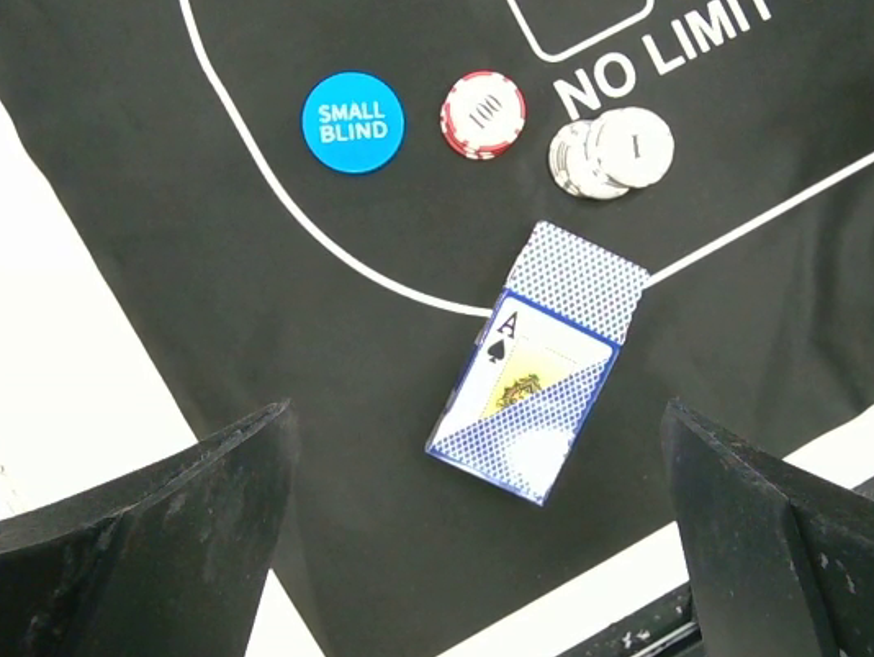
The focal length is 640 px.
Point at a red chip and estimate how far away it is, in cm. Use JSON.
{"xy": [483, 113], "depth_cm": 32.3}
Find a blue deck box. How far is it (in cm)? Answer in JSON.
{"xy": [539, 364], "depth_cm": 31.9}
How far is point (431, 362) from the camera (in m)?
0.334
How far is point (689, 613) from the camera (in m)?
0.354
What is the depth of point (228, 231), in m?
0.323
